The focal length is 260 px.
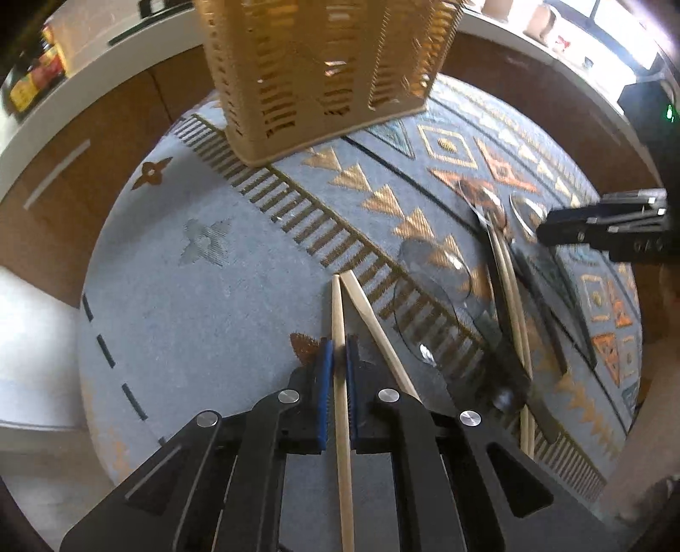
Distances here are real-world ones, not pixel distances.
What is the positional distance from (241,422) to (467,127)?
0.290 metres

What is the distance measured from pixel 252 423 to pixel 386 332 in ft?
0.287

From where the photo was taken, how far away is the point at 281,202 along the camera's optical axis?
158 millimetres

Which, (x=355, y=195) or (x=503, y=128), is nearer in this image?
(x=355, y=195)

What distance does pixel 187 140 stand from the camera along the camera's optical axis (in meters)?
0.176

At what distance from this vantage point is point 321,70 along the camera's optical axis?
12.1 centimetres

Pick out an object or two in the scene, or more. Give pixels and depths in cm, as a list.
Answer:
- patterned blue cloth (179, 305): 13.1 cm

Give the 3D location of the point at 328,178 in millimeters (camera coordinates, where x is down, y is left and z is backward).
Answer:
(-69, 8, -167)

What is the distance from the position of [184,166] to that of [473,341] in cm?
23.9

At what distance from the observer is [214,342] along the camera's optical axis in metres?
0.126

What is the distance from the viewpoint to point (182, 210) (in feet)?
0.499

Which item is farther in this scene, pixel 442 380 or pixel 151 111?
pixel 151 111

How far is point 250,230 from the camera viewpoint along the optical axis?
150 mm

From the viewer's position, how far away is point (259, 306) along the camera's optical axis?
0.443 feet

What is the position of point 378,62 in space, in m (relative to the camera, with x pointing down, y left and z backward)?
(-0.150, -0.026, -0.130)

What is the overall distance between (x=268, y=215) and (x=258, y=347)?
0.079 meters

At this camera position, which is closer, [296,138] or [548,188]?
[296,138]

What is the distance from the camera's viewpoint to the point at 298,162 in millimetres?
170
